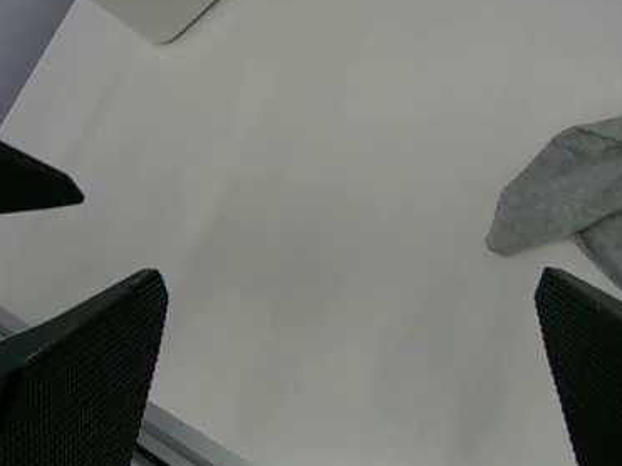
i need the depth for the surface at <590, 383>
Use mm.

117

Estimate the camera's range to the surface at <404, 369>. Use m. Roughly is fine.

0.42

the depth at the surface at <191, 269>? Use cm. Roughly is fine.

54

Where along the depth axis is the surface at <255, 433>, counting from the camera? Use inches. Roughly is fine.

18

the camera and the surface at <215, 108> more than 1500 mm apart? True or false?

false

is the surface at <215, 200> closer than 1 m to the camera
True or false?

true

